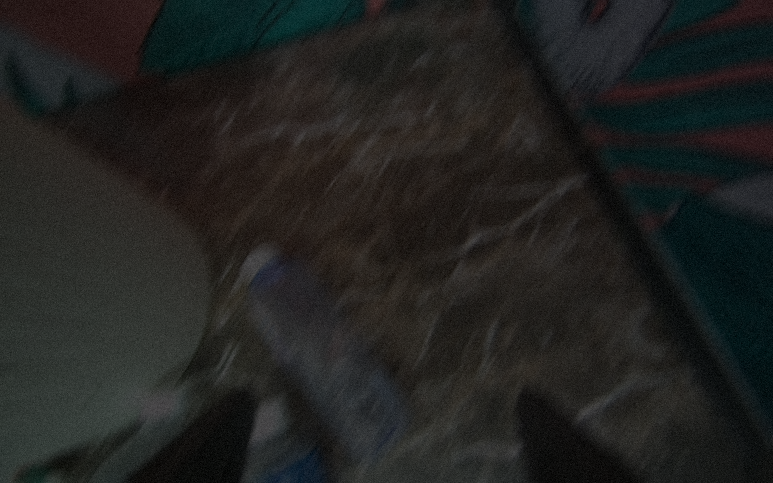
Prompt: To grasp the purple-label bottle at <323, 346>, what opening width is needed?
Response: 5.7 centimeters

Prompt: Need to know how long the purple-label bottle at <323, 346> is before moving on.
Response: 18.3 centimeters

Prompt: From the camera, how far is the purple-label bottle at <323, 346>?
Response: 20.3 centimeters

